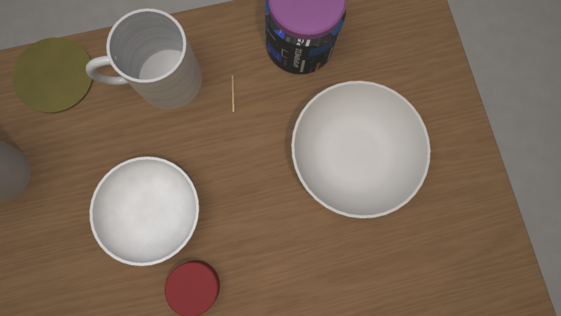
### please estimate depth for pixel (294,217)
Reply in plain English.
Depth: 45.3 centimetres.

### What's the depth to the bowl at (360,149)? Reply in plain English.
The camera is 46.5 centimetres from the bowl at (360,149).

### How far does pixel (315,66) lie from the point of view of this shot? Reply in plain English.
It's about 46.1 centimetres away.

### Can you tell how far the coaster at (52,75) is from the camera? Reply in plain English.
The camera is 46.9 centimetres from the coaster at (52,75).

